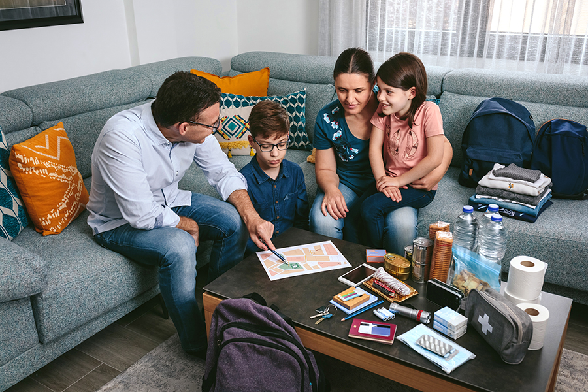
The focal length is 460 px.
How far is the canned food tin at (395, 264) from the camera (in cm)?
148.4
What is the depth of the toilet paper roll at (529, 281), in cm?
126.0
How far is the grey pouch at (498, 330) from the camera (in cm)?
113.0
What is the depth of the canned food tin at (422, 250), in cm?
144.8
